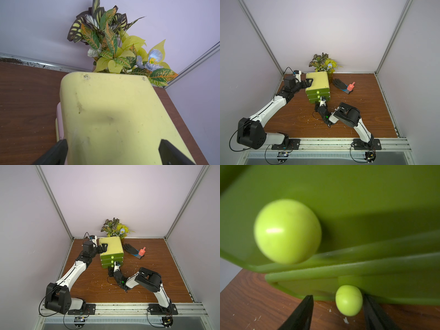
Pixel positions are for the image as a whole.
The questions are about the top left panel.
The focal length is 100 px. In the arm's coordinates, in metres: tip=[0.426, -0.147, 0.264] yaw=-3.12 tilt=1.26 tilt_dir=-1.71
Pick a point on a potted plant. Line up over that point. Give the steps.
Potted plant: at (116, 42)
Spot straight below the gripper: (103, 147)
Error right in the image ≈ 0.007 m
Error up in the image ≈ 0.194 m
Image right, in the arm's axes = (cos(yaw), sin(yaw)) = (cos(-3.12), sin(-3.12)) = (-1.000, -0.022)
Image up, in the arm's axes = (-sin(yaw), cos(yaw)) = (0.022, -1.000)
Move = error right × image right + error up × image up = 0.007 × (-1.000, -0.022) + 0.194 × (0.022, -1.000) = (-0.003, -0.194) m
New position = tip + move = (0.426, -0.147) + (-0.003, -0.194) = (0.423, -0.341) m
Distance to move = √((-0.003)² + (-0.194)²) = 0.194 m
Already lined up (within 0.02 m)? 0.194 ≥ 0.02, so no
